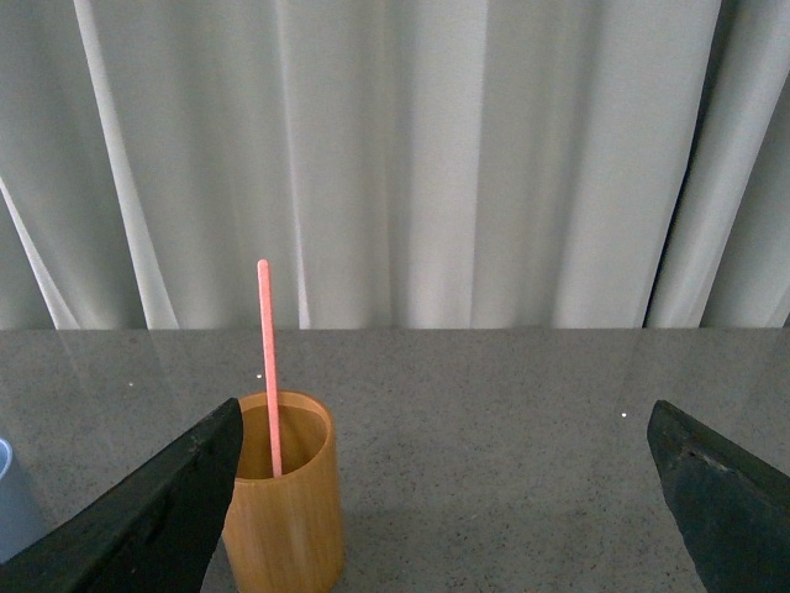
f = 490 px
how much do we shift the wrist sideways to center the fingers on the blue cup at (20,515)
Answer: 25.9 cm to the left
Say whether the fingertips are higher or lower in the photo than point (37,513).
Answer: higher
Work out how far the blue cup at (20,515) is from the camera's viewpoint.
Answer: ~32.6 cm
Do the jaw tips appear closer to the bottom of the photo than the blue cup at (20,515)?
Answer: no
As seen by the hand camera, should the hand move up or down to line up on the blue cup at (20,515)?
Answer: down
